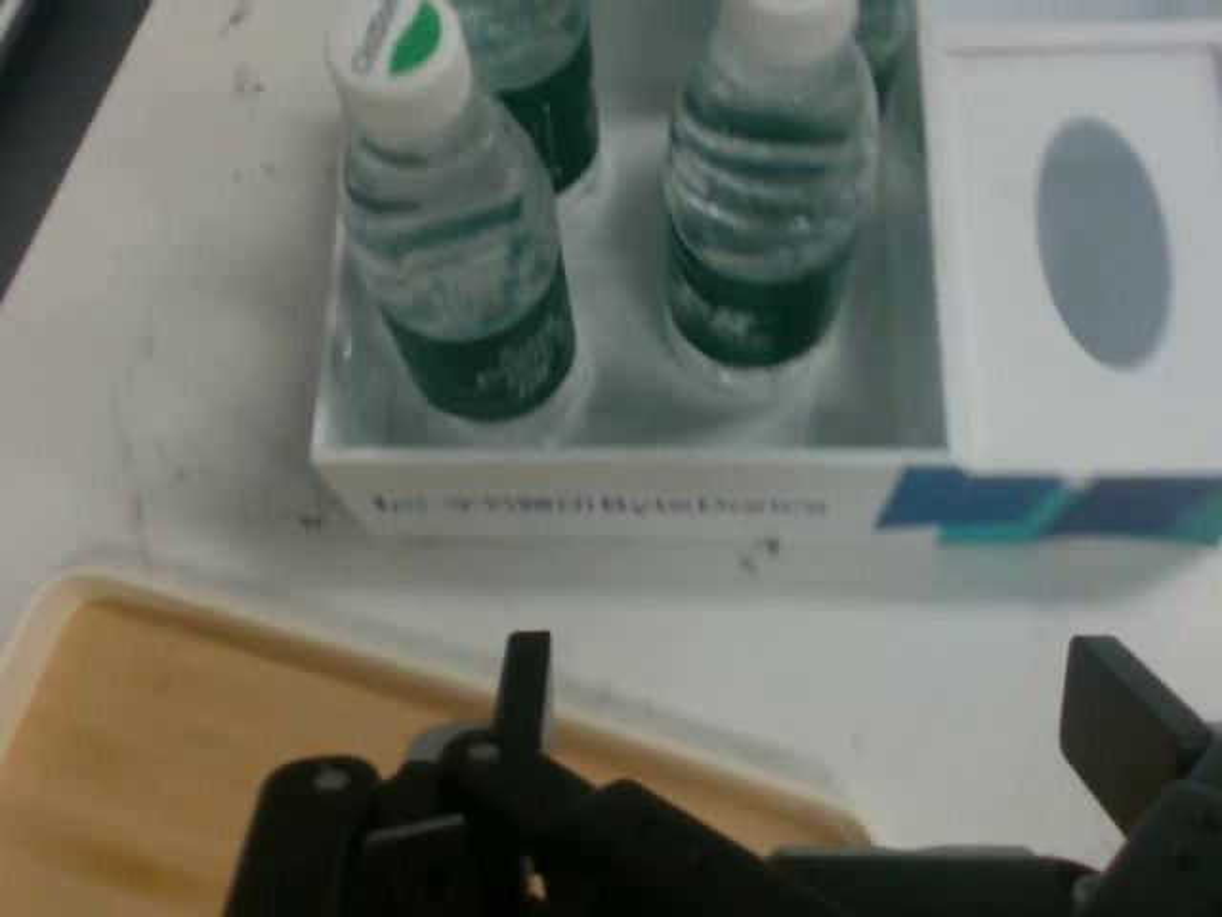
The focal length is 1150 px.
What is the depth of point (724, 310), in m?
0.352
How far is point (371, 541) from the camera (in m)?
0.406
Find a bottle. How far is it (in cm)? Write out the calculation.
Position in the image: (447, 201)
Endpoints: (348, 237), (554, 205)
Size in the image = sqrt((554 - 348)^2 + (237 - 205)^2) = 208 px
True size: about 5.7 cm
Depth = focal length * true size / size in the image = 1150 * 5.7 / 208 = 31.5 cm
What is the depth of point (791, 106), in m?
0.293
